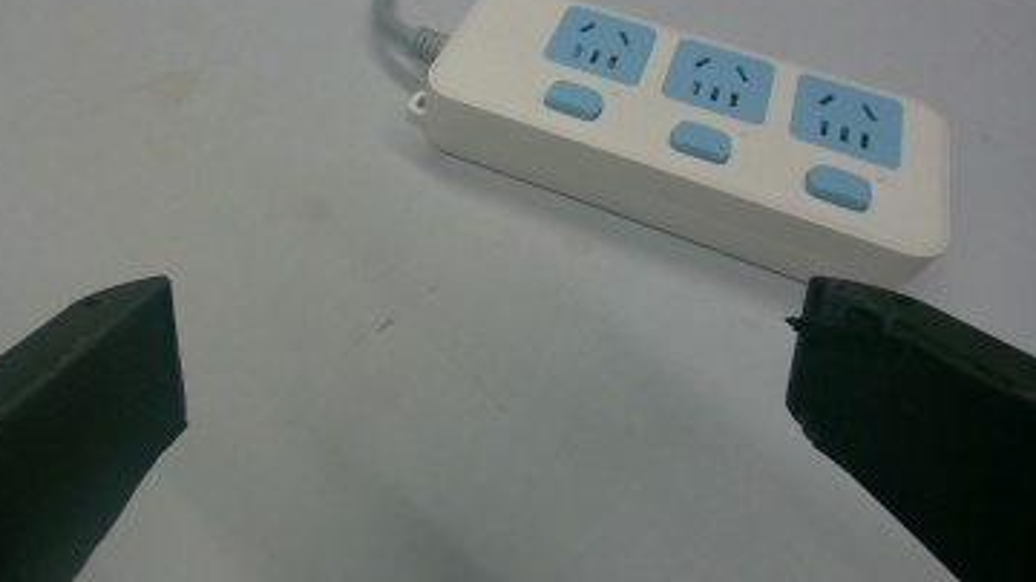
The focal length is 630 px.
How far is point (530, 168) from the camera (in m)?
0.22
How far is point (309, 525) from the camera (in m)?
0.16
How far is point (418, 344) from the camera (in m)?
0.19
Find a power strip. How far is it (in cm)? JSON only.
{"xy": [781, 165], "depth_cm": 19.4}
